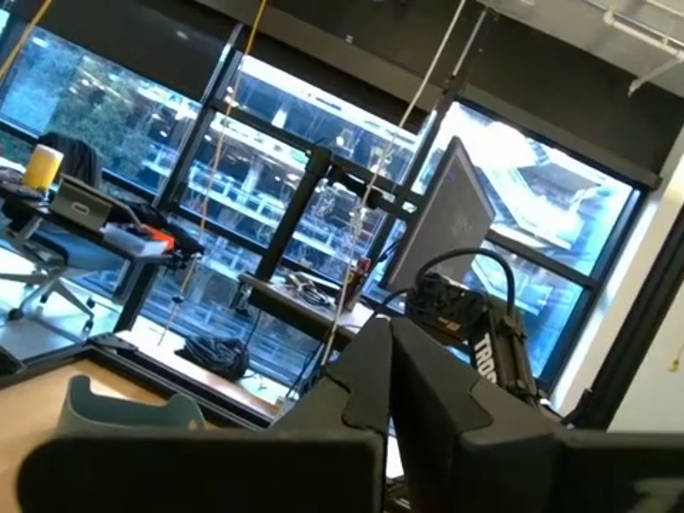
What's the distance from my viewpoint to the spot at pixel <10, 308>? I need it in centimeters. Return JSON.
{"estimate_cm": 266.9}
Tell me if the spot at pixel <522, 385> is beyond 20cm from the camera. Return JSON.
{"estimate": true}
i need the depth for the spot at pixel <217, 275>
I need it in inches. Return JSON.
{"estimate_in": 136.8}
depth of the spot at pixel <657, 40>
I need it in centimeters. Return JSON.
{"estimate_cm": 284.9}
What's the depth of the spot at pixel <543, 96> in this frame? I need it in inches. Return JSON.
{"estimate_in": 128.2}
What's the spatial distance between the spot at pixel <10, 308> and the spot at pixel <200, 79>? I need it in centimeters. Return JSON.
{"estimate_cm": 196.7}
